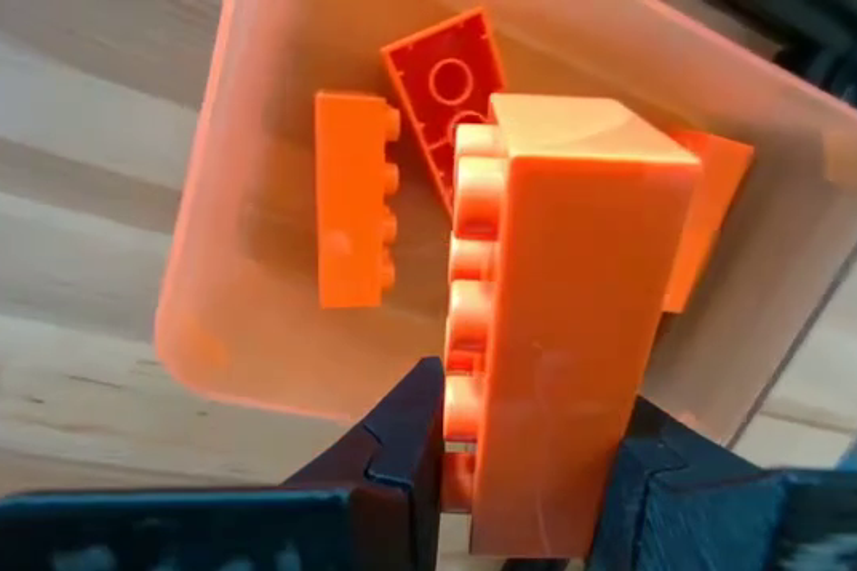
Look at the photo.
For the studded orange plastic brick located at (355, 119) versus the translucent orange plastic tray located at (814, 167), the deeper object is the translucent orange plastic tray.
The studded orange plastic brick located at (355, 119) is roughly 2 cm across.
The longest visible dimension of the studded orange plastic brick located at (355, 119) is 6 cm.
